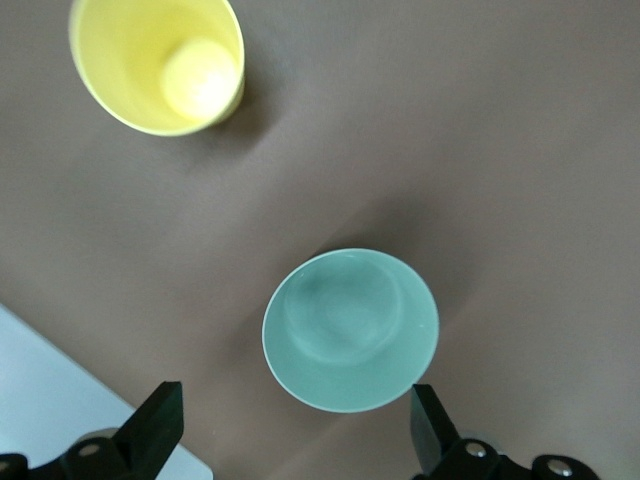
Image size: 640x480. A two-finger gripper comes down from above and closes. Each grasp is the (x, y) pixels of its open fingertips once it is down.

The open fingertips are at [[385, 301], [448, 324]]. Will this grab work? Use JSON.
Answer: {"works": true}

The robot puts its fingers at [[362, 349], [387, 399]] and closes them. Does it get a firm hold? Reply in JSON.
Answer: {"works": true}

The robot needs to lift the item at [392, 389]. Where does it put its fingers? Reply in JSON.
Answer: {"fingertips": [[395, 312], [440, 297]]}

